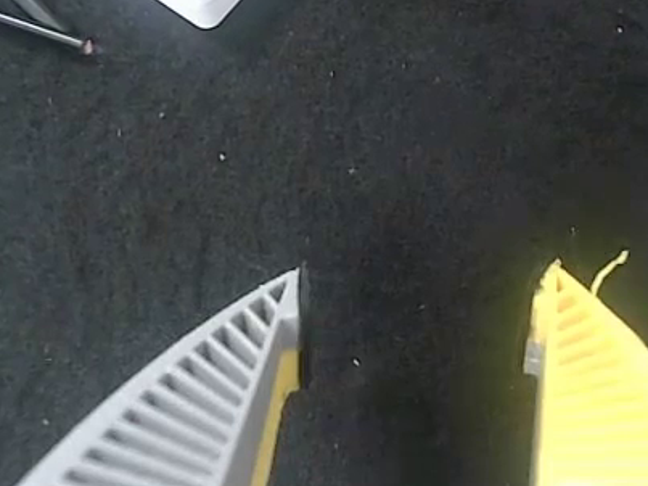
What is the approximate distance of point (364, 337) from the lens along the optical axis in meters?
0.16

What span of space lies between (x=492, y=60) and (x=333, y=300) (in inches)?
2.81

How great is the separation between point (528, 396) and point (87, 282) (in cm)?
9.9

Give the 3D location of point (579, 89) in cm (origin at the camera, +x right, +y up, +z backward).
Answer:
(6.3, 3.8, -17.5)

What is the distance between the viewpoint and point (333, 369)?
0.526 ft

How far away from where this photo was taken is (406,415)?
0.518 feet

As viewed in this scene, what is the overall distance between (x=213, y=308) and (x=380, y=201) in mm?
44

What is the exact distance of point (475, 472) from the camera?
15.5 cm

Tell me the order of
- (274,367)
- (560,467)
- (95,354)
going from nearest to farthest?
(560,467), (274,367), (95,354)

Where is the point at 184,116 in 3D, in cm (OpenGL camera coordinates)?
(-3.3, 3.0, -17.3)

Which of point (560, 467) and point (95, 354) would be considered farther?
point (95, 354)

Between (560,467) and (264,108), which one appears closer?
(560,467)

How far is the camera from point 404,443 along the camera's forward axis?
157 millimetres

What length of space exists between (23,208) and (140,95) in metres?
0.04

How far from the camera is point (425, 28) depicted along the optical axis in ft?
0.58

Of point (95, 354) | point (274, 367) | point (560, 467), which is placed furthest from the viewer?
point (95, 354)

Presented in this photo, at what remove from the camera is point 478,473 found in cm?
15.5

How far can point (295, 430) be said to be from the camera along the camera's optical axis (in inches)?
6.20

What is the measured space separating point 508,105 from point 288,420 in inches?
3.51

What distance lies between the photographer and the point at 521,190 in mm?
169

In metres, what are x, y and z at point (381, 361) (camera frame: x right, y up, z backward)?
(0.013, -0.026, -0.161)

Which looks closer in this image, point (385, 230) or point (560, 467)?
point (560, 467)
